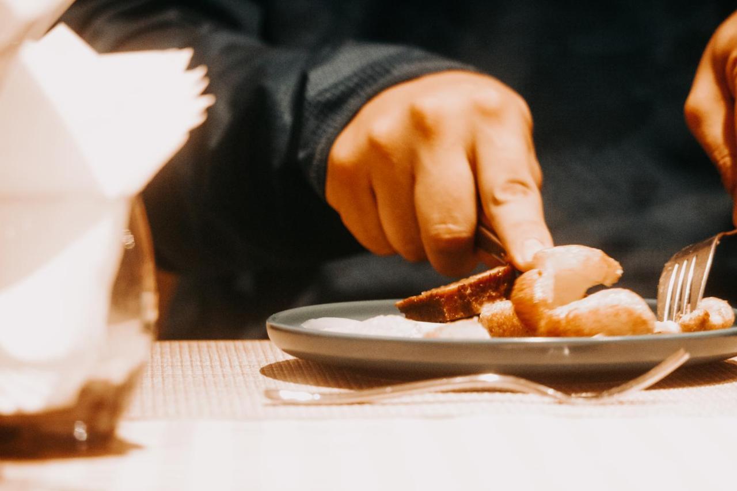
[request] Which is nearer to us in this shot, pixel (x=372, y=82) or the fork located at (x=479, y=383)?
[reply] The fork located at (x=479, y=383) is nearer the lens.
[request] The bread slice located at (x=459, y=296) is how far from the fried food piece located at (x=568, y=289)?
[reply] About 6.1 centimetres apart.
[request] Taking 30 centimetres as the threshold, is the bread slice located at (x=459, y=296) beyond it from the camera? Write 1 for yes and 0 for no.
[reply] 1
